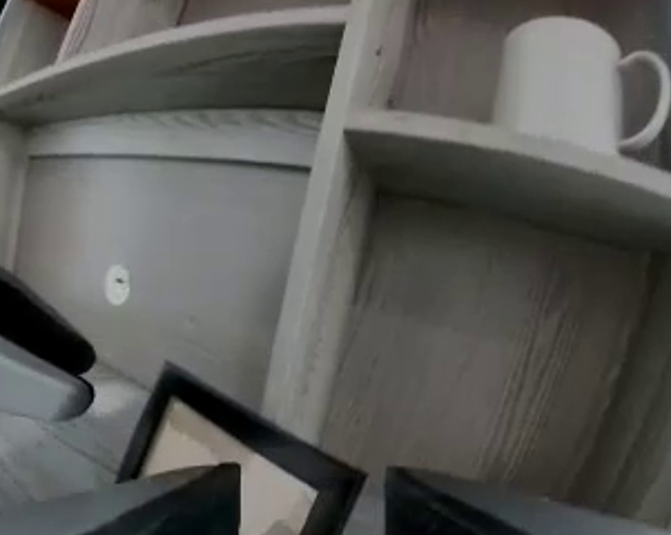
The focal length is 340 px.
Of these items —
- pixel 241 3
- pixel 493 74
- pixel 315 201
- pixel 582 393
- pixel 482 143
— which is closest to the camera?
pixel 482 143

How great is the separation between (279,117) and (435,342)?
251 millimetres

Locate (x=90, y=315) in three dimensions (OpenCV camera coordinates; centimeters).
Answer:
(-34.3, 6.1, 39.9)

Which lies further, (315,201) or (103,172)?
(103,172)

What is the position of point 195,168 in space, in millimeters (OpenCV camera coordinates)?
(-155, -114, 354)

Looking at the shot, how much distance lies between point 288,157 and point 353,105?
0.143m

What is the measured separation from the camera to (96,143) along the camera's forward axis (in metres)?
0.389

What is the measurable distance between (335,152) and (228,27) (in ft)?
0.401

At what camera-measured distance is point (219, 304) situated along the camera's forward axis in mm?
340

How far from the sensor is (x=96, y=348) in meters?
0.394

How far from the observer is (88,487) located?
18.2 centimetres

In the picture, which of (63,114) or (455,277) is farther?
(63,114)

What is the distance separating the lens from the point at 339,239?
21.2 cm

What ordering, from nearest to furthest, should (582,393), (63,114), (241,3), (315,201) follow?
(315,201), (582,393), (241,3), (63,114)

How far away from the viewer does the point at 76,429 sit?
242mm

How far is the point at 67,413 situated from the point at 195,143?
0.293 metres

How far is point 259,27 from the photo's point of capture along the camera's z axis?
0.614 ft

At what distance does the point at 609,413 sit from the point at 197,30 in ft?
1.416

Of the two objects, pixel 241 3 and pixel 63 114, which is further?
pixel 63 114

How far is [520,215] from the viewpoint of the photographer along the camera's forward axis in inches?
9.75

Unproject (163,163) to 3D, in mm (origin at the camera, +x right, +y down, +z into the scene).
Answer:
(-202, -127, 368)

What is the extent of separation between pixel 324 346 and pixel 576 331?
211mm

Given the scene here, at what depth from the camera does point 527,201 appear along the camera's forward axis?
21.0cm
